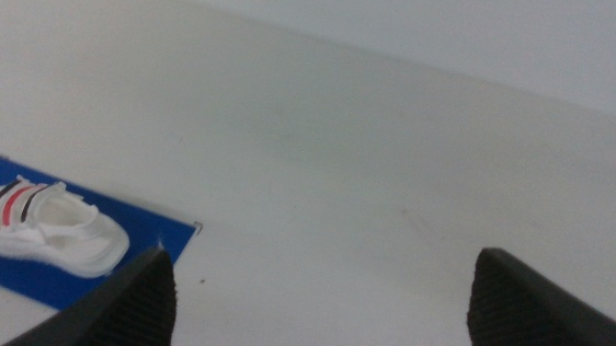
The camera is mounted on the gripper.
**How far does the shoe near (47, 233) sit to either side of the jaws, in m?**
Should be 0.187 meters left.

